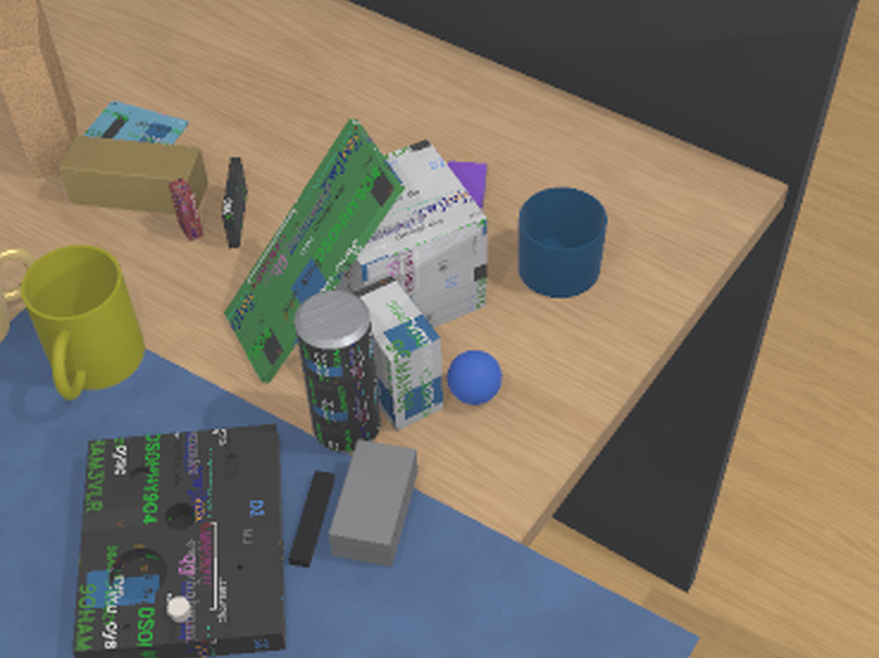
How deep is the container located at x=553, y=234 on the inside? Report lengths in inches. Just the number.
2

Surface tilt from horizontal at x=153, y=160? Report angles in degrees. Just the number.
0

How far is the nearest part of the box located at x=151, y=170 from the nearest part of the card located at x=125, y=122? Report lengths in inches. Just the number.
1

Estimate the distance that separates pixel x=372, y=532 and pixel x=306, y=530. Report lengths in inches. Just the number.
2

